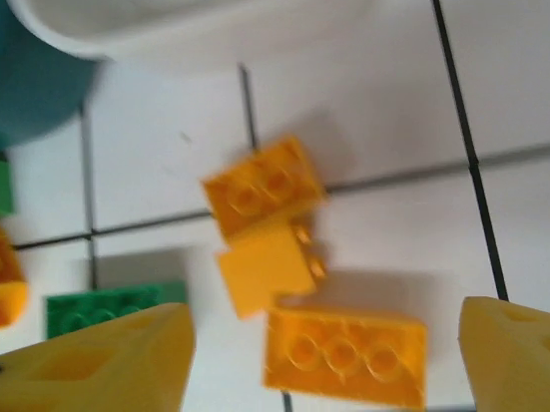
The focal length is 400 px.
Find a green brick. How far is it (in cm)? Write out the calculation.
Location: (71, 312)
Edges: (46, 318), (184, 282)
Apparent span = sqrt((184 - 46)**2 + (318 - 282)**2) = 143 px
Actual span ~ 6.6 cm
Distance = focal length * actual span / apparent span = 400 * 6.6 / 143 = 18.5 cm
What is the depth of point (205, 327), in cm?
19.1
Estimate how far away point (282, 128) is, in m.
0.195
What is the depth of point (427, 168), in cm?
17.7
